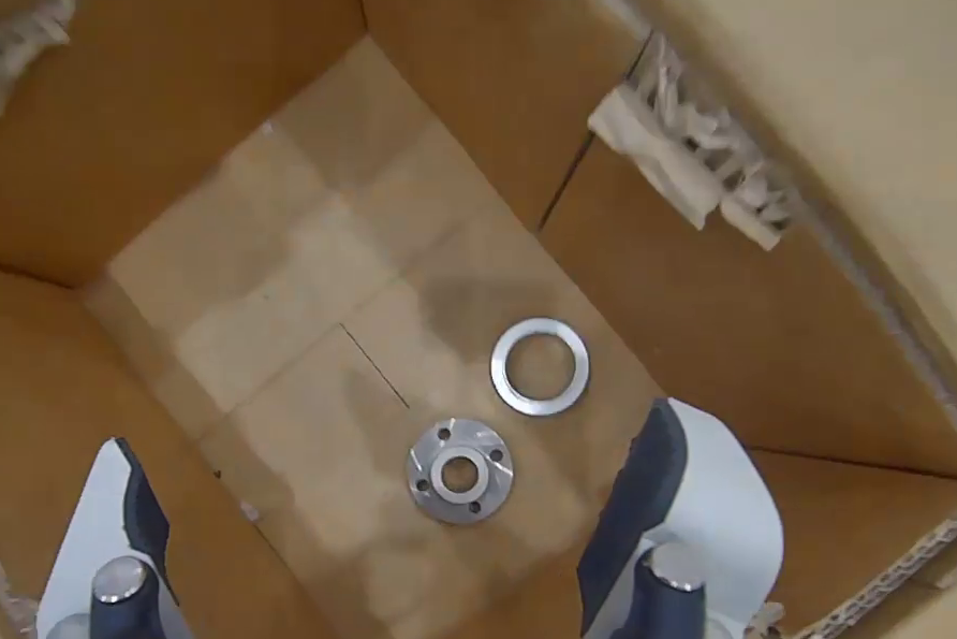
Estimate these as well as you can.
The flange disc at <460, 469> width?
roughly 5.7 cm
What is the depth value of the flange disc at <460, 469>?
roughly 28.2 cm
